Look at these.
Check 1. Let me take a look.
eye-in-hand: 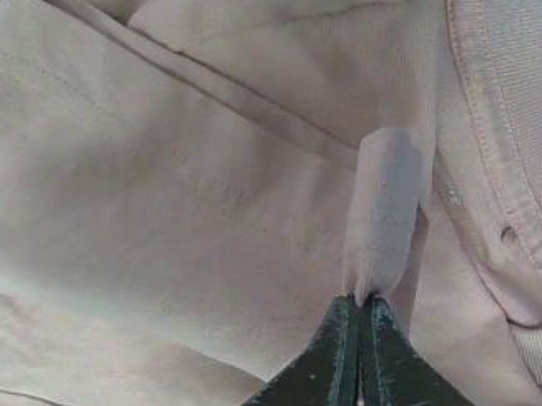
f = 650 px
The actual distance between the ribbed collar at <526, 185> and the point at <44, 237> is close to 6.0 in.
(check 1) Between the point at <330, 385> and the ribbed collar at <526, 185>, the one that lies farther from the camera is the ribbed collar at <526, 185>.
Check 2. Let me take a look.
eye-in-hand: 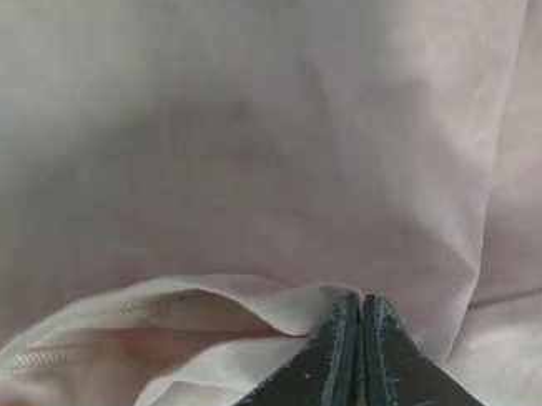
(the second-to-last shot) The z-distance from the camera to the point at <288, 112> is 7.8 in.
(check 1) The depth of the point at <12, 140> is 8.8 in.
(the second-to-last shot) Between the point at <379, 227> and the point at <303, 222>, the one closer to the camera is the point at <379, 227>.
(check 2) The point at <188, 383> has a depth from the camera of 7.6 in.
